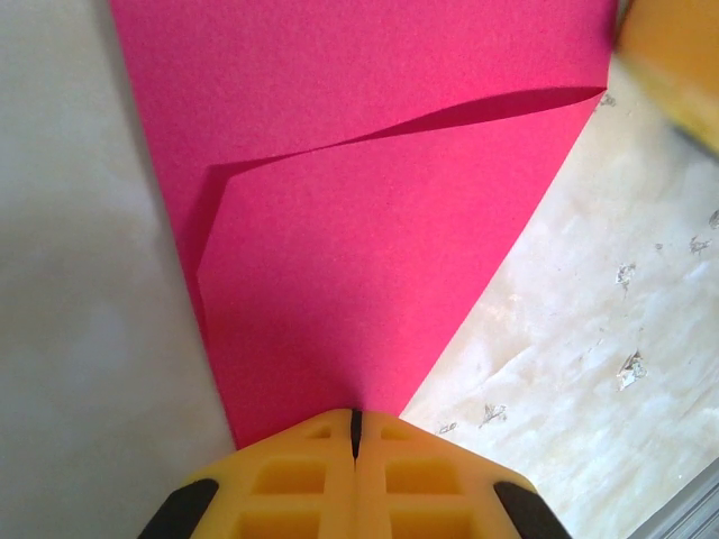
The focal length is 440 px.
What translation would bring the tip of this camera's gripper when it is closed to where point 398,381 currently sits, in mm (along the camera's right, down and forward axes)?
(9, -11, 2)

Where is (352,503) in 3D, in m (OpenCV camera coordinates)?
(0.000, 0.031, 0.059)

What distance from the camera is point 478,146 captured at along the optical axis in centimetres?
8.5

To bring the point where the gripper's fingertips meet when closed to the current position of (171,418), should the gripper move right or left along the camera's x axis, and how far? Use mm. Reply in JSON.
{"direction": "left", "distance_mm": 32}

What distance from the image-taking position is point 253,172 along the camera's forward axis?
67 mm

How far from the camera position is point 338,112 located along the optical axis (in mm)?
70

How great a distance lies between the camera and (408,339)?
93 millimetres

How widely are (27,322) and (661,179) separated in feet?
0.482

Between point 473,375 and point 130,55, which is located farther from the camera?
point 473,375

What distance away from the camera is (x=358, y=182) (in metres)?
0.075

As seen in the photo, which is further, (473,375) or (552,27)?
(473,375)

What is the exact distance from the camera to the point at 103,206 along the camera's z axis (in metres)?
0.060

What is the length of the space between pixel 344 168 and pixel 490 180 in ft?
0.109

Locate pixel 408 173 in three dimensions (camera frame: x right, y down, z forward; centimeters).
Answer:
(1.0, -1.8, 7.9)

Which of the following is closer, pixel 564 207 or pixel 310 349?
pixel 310 349

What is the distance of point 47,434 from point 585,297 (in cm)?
12.5

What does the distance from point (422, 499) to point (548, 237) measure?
2.82 inches

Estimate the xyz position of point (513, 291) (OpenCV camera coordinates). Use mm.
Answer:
(39, 4, 106)

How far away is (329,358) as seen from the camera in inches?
3.35

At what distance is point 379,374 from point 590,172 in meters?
0.070

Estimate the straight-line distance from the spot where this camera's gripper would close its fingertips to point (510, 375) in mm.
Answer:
48

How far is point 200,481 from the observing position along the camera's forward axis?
6.3cm

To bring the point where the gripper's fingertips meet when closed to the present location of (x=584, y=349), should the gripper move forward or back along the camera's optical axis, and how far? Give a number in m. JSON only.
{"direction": "forward", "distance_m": 0.036}

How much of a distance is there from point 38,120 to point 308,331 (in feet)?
0.165

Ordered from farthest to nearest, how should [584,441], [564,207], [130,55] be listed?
[584,441], [564,207], [130,55]

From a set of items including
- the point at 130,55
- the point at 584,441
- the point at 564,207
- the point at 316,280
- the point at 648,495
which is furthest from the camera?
the point at 648,495

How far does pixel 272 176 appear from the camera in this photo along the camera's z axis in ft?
0.223
